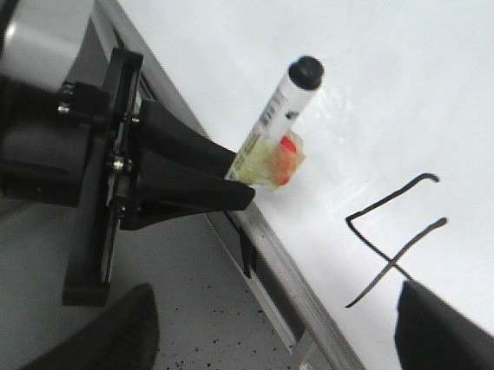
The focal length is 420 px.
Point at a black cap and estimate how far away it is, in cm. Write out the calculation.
Location: (306, 73)
Edge pixels: (296, 62), (319, 85)
Span in pixels = sqrt((319 - 296)^2 + (85 - 62)^2) = 33 px
Real span: about 1.3 cm
Distance = focal length * real span / span in pixels = 420 * 1.3 / 33 = 16.5 cm
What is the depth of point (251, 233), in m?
0.332
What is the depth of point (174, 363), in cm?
112.9
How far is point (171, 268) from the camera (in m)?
1.231
